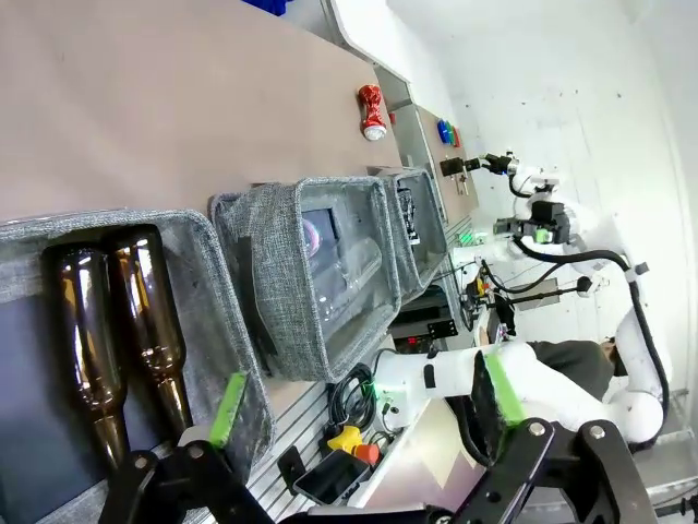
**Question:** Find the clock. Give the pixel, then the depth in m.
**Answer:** There isn't a clock in this view.

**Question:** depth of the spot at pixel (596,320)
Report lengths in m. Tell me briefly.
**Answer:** The camera is 3.12 m from the spot at pixel (596,320).

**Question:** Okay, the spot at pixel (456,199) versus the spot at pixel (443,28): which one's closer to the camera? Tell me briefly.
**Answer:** It looks like the spot at pixel (456,199) is nearer.

